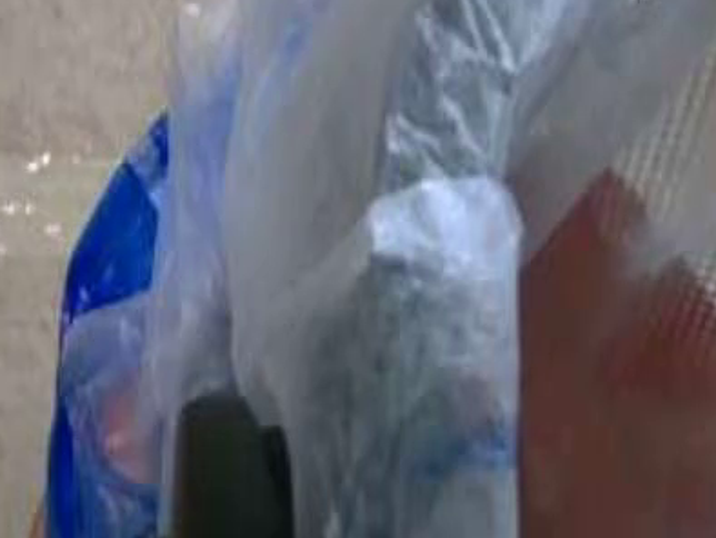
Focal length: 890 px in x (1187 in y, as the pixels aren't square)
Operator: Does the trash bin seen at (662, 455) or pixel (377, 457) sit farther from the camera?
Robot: the trash bin seen at (662, 455)
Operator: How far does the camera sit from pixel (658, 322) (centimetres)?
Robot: 23 centimetres
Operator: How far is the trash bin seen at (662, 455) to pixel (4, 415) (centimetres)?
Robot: 28 centimetres
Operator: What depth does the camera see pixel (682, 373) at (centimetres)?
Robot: 23 centimetres
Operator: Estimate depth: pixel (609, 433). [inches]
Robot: 9 inches
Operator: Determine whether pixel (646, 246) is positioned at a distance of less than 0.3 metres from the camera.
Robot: yes
